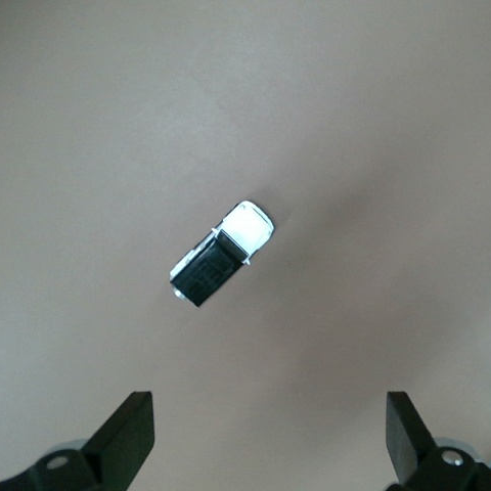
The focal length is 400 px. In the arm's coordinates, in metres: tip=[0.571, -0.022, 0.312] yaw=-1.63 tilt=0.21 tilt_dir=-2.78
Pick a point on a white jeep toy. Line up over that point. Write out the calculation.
White jeep toy: pixel (220, 253)
Where the gripper would land: (263, 235)
Offset right in the image ~ -0.047 m
Offset up in the image ~ -0.015 m
Image right, in the arm's axes = (cos(yaw), sin(yaw)) = (cos(-1.63), sin(-1.63)) = (-0.059, -0.998)
Image up, in the arm's axes = (-sin(yaw), cos(yaw)) = (0.998, -0.059)
Move = offset right * image right + offset up * image up = -0.047 * (-0.059, -0.998) + (-0.015) * (0.998, -0.059) = (-0.012, 0.048) m
Target = tip + move = (0.571, -0.022) + (-0.012, 0.048) = (0.559, 0.026) m
Distance to move = sqrt((-0.012)**2 + 0.048**2) = 0.049 m
Already lined up (within 0.02 m)? 0.049 >= 0.02, so no
